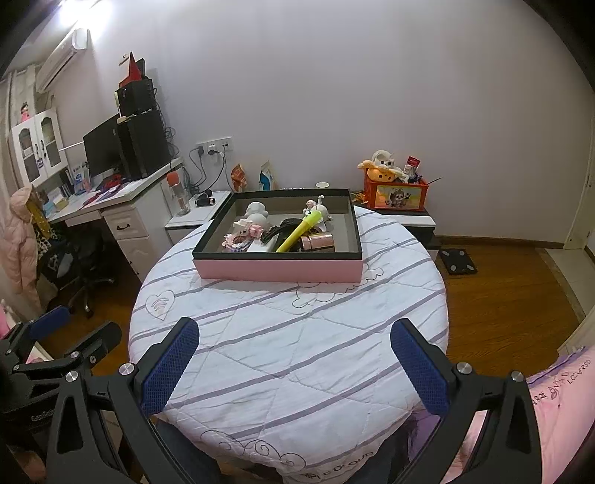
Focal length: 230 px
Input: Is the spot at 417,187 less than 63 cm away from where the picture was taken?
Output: Nope.
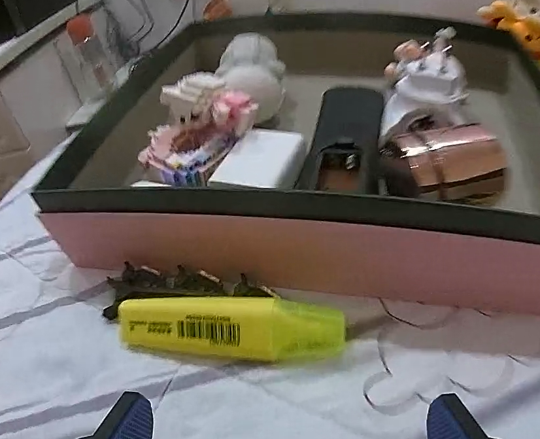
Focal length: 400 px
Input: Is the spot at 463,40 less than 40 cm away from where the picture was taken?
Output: Yep.
